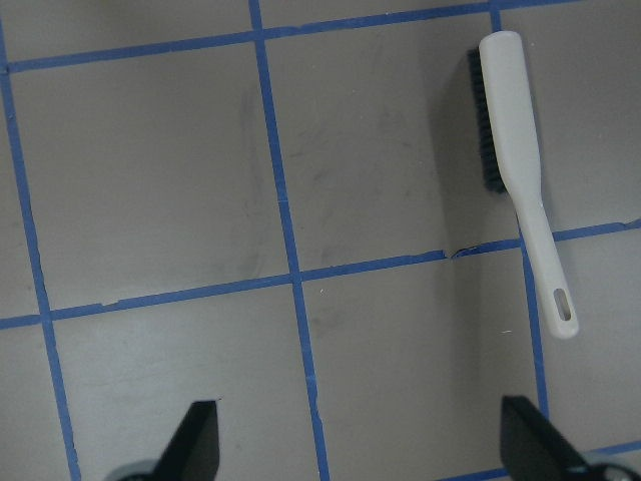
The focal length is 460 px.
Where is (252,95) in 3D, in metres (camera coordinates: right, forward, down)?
(-0.072, 0.455, -0.139)

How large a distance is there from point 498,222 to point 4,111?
19.59 inches

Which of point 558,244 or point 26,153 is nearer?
point 26,153

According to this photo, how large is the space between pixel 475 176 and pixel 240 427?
0.350m

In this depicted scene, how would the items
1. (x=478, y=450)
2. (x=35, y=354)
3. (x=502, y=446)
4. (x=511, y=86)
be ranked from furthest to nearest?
(x=478, y=450) > (x=35, y=354) > (x=511, y=86) > (x=502, y=446)

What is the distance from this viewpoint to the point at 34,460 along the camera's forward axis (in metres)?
0.457

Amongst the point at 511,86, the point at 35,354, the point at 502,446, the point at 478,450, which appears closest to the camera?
the point at 502,446

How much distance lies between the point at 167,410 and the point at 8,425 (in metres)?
0.156

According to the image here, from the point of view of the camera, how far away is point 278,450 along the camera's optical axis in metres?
0.474

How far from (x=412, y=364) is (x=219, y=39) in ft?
1.240

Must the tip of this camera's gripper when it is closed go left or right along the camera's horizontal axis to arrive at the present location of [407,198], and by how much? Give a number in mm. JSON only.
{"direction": "right", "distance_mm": 71}

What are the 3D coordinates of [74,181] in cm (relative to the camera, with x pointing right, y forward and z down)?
(-24.3, 44.7, -5.4)

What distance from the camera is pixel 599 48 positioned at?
0.477 metres

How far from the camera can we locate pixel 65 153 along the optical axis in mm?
445

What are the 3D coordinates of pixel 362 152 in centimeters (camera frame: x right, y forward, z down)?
(3.6, 46.5, -8.5)

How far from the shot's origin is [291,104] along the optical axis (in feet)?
1.503

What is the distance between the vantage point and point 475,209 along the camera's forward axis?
0.476m

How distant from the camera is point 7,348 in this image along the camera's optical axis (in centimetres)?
45.0

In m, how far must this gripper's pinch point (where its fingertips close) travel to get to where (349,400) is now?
0.335

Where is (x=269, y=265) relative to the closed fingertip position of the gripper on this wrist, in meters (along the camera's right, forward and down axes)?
(-0.068, 0.305, -0.032)

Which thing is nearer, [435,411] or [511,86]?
[511,86]

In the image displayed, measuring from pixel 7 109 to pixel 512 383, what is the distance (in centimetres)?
57.4

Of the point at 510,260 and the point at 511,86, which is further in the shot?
the point at 510,260

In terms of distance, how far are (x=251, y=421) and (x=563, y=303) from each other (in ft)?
1.043

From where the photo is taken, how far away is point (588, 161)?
0.482m

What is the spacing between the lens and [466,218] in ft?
1.563

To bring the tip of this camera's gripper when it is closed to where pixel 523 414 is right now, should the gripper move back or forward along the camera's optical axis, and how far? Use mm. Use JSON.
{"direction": "back", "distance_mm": 28}
